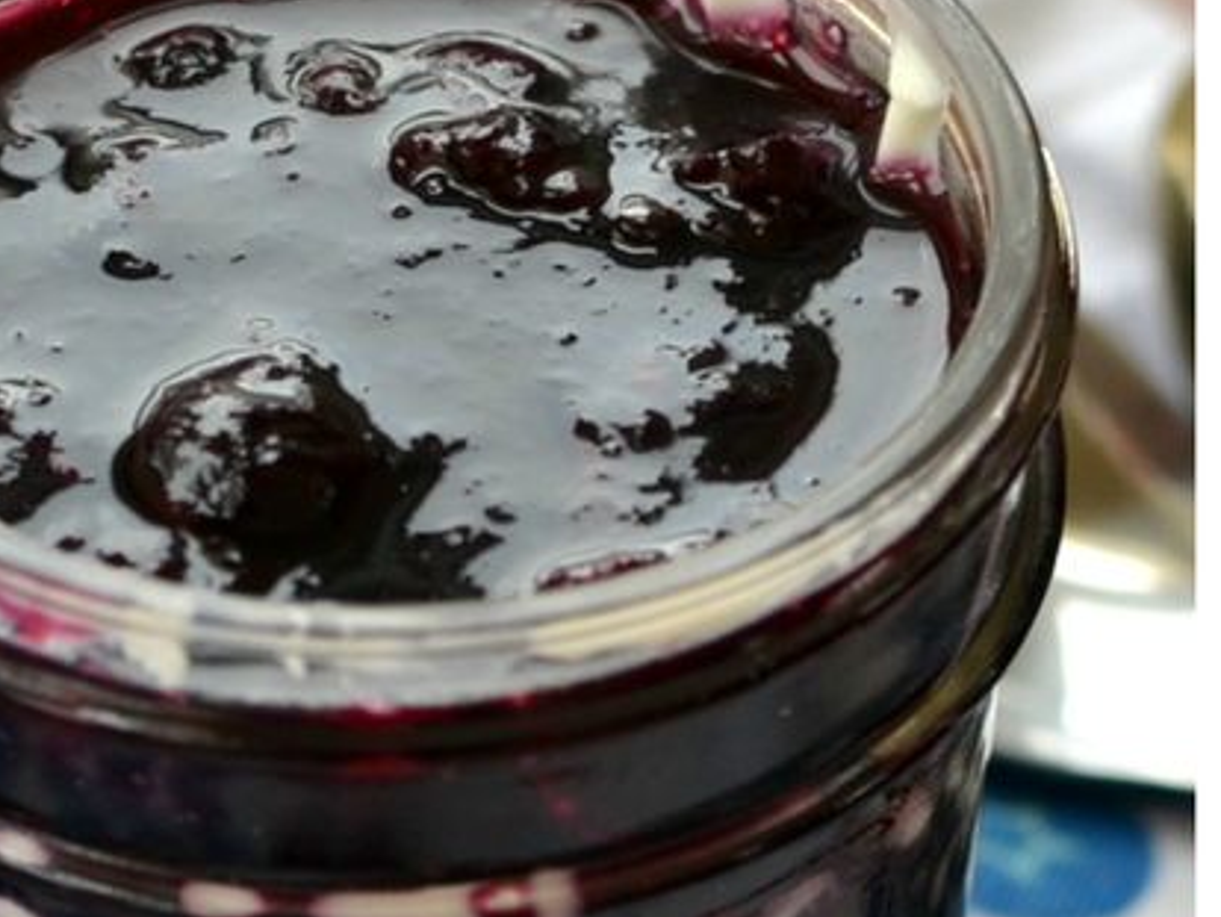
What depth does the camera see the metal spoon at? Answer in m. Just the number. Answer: 0.496
